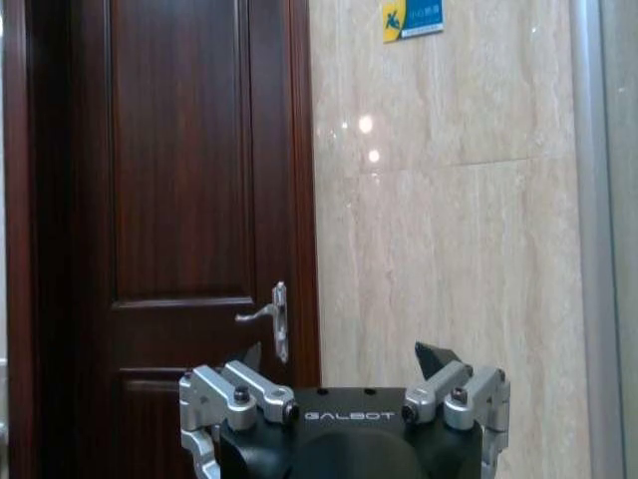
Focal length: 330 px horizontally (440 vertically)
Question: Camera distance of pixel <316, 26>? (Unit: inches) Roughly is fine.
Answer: 28 in

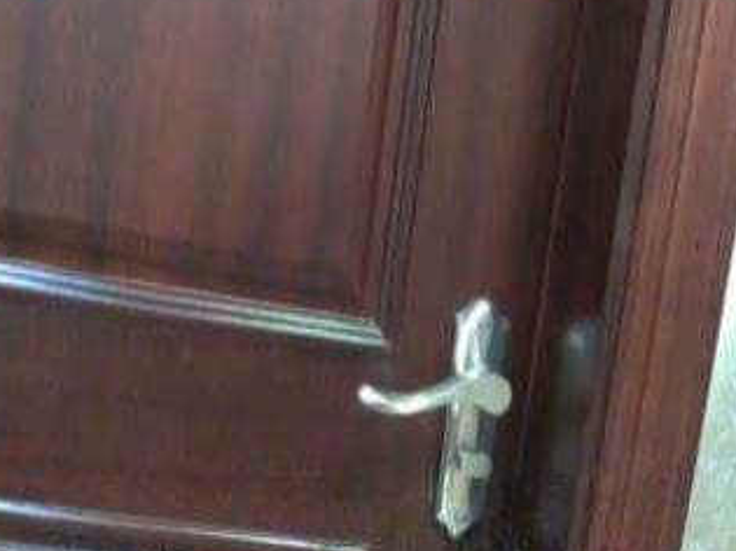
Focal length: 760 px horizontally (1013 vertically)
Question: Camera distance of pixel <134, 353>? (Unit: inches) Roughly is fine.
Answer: 22 in

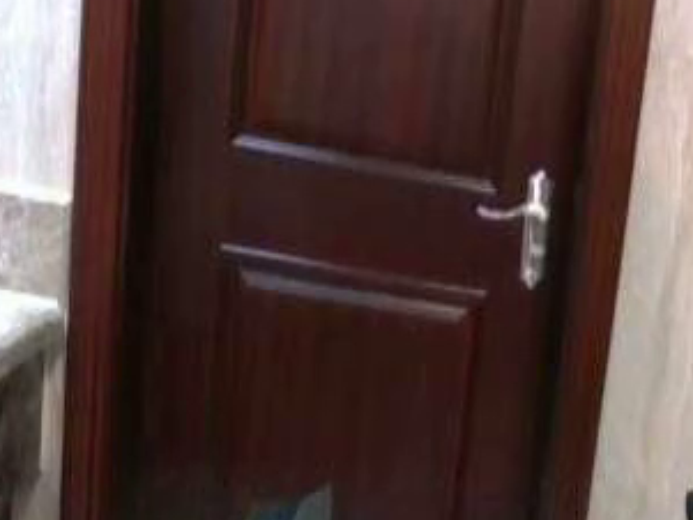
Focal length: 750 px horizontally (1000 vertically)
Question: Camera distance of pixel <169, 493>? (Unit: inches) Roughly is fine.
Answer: 52 in

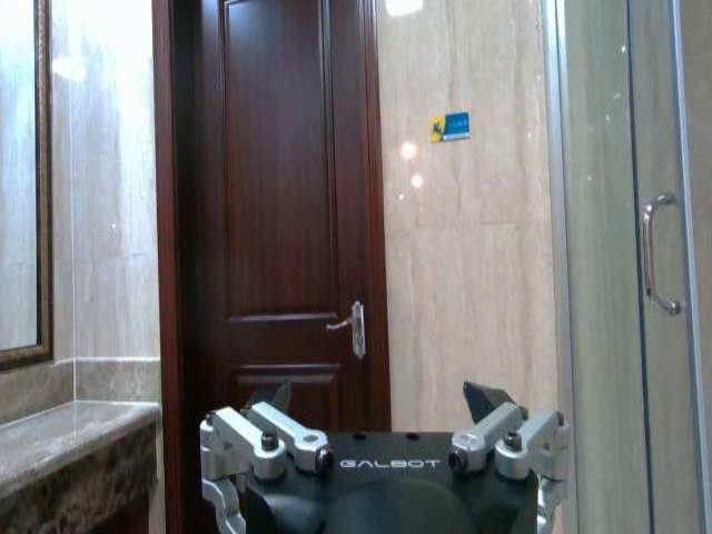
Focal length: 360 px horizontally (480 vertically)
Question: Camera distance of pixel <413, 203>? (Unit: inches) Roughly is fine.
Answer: 46 in

